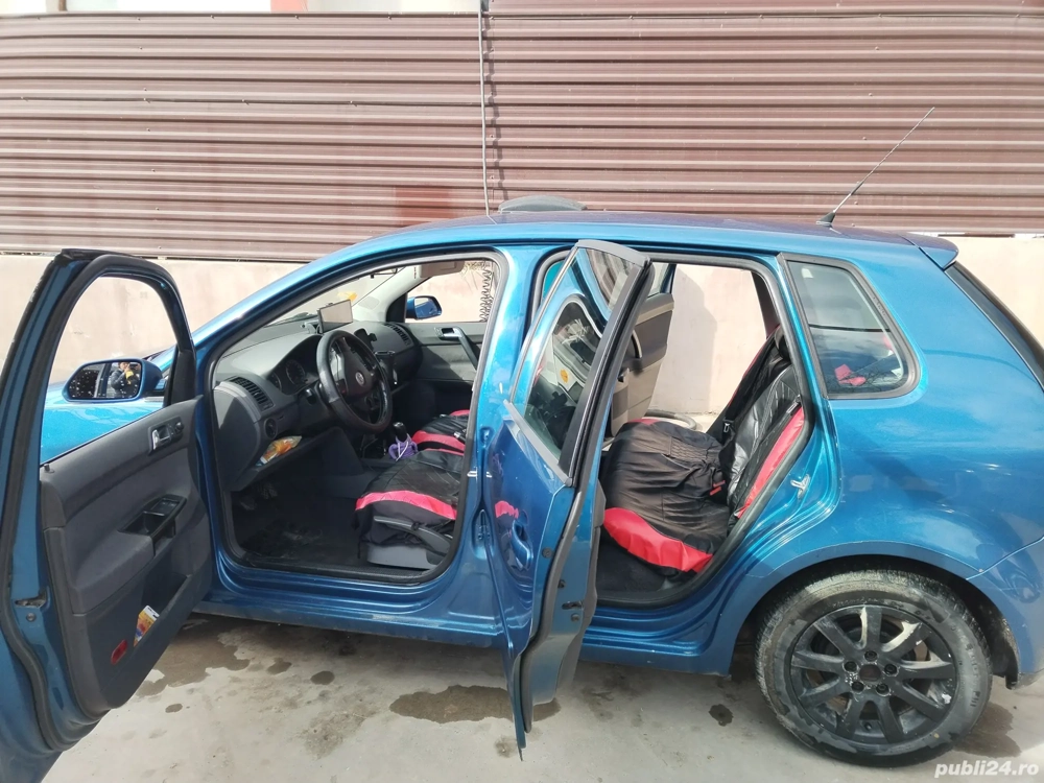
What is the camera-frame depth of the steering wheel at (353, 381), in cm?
272.0
